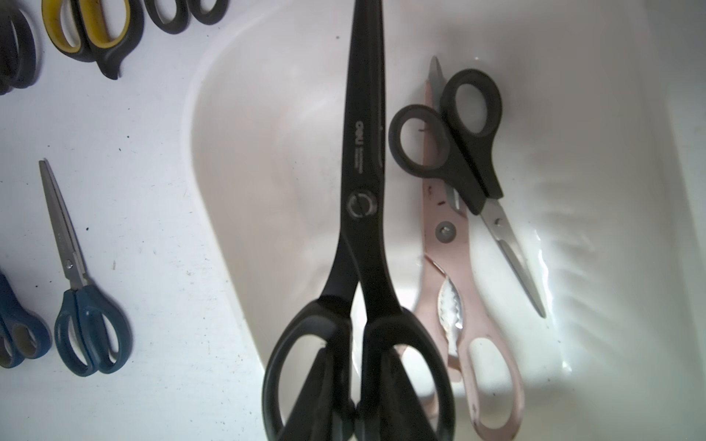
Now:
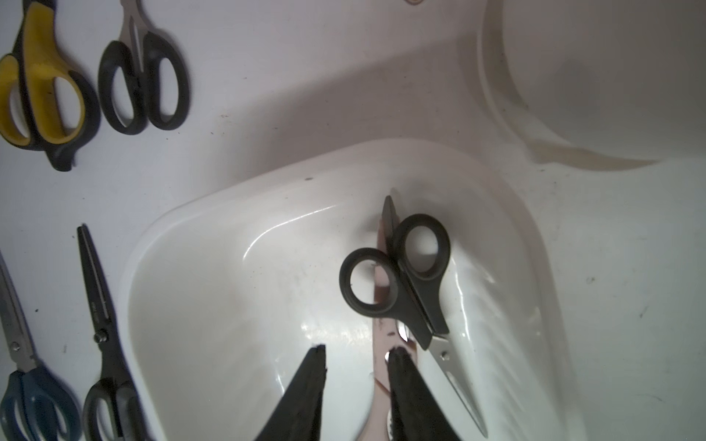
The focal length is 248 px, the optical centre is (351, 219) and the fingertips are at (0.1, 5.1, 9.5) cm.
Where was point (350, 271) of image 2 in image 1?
[400, 128]
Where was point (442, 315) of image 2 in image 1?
[496, 177]
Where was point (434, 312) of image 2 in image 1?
[487, 172]
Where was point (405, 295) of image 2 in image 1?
[457, 152]
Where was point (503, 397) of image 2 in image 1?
[568, 266]
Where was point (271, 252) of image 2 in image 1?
[313, 140]
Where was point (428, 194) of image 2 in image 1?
[477, 48]
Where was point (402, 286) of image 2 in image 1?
[453, 143]
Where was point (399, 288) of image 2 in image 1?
[450, 145]
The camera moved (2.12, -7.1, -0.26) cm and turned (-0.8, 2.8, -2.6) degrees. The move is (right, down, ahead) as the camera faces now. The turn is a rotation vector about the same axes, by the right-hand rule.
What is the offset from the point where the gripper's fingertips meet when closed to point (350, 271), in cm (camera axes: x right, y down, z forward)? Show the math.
Same point in image 1: (400, 128)
Lens distortion: small
Without the rotation = (400, 128) rotated by (0.8, -2.8, 2.6) degrees = (392, 127)
Parallax in y = 127 - 271 = -144 px
Pixels from centre = 127 - 219 = -92 px
Depth = (focal length * move down - pixels from centre * move ahead) / parallax = (248 * (-7.1) - (-92) * (-0.26)) / (-144) = (-1760.8 - 23.92) / (-144) = -1784.72 / (-144) = 12.4 cm
Right of the camera ≈ 0.0 cm
Down from the camera ≈ 2.4 cm
Offset = (right, down, depth) - fingertips = (0.0, 2.4, 12.4) - (0.1, 5.1, 9.5) = (-0.1, -2.7, 2.9) cm
Between the fingers? no
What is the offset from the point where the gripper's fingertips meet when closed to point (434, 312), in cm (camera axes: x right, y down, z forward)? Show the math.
Same point in image 1: (487, 172)
Lens distortion: small
Without the rotation = (487, 172) rotated by (0.8, -2.8, 2.6) degrees = (474, 175)
Parallax in y = 175 - 312 = -137 px
Pixels from centre = 175 - 219 = -44 px
Depth = (focal length * move down - pixels from centre * move ahead) / parallax = (248 * (-7.1) - (-44) * (-0.26)) / (-137) = (-1760.8 - 11.44) / (-137) = -1772.24 / (-137) = 12.9 cm
Right of the camera ≈ 4.4 cm
Down from the camera ≈ 4.5 cm
Offset = (right, down, depth) - fingertips = (4.4, 4.5, 12.9) - (0.1, 5.1, 9.5) = (4.3, -0.6, 3.4) cm
Between the fingers? no
